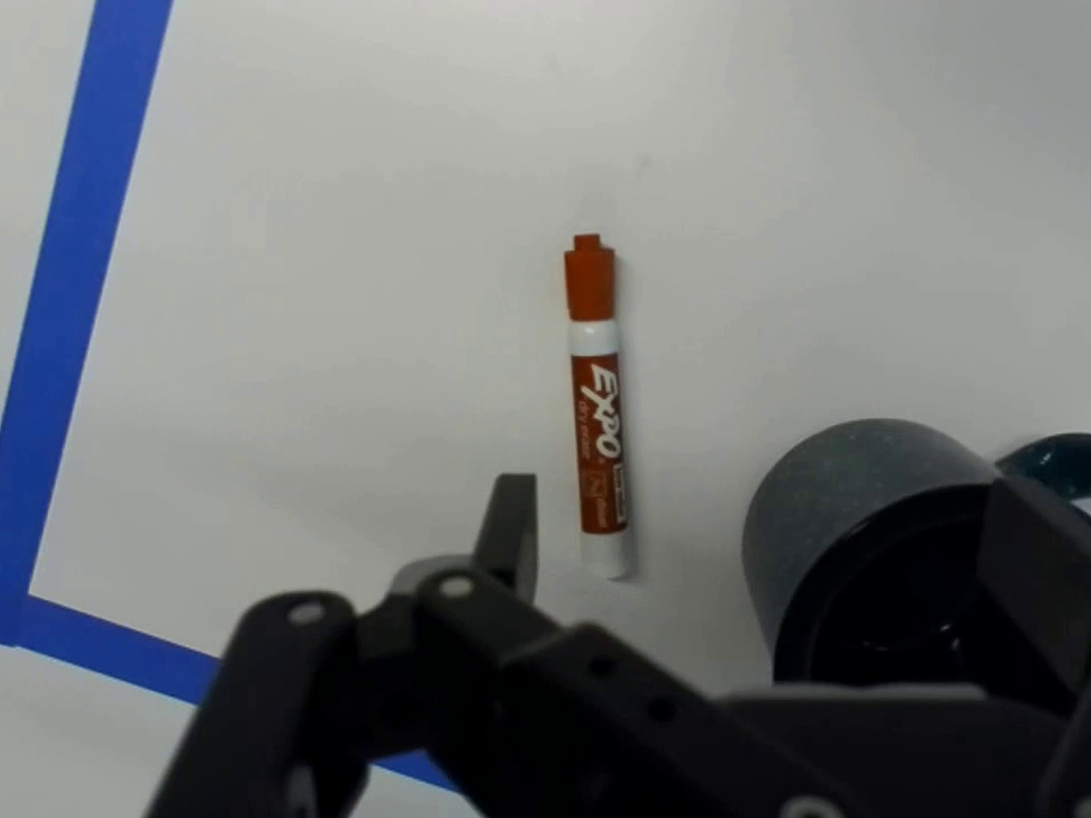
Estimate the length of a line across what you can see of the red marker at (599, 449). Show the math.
Real span ≈ 12.4 cm
Edges: (588, 235), (607, 577)
Span in pixels = √((607 − 588)² + (577 − 235)²) = 343 px
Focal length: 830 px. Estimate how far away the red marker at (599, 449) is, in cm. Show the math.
Distance from the camera = focal length × real span ÷ span in pixels = 830 × 12.4 ÷ 343 = 30.0 cm
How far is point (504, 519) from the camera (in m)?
0.136
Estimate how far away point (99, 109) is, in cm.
27.8
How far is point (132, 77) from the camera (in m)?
0.275
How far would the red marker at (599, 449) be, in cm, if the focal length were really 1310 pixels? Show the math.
Distance from the camera = focal length × real span ÷ span in pixels = 1310 × 12.4 ÷ 343 = 47.4 cm
